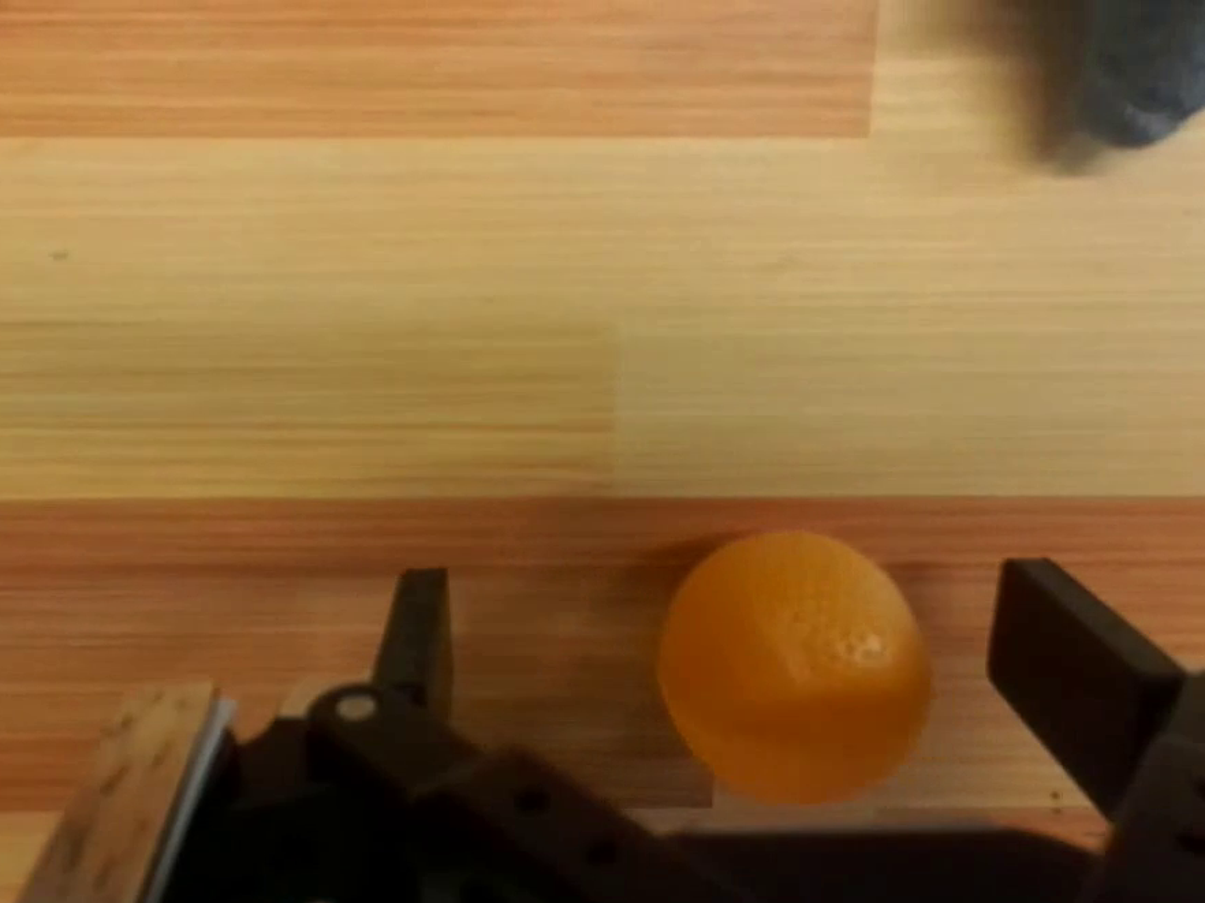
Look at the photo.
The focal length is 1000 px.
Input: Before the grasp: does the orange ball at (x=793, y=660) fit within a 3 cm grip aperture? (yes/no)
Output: no
